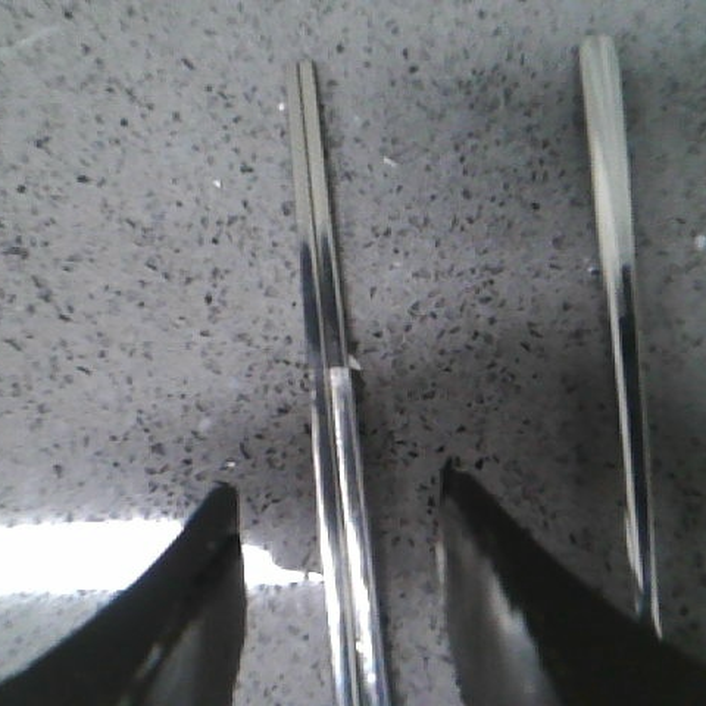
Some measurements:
| depth at the slim shiny silver utensil near column 359, row 677 | 17 centimetres |
| shift to point the gripper at the slim shiny silver utensil near column 359, row 677 | right by 0 centimetres, down by 6 centimetres |
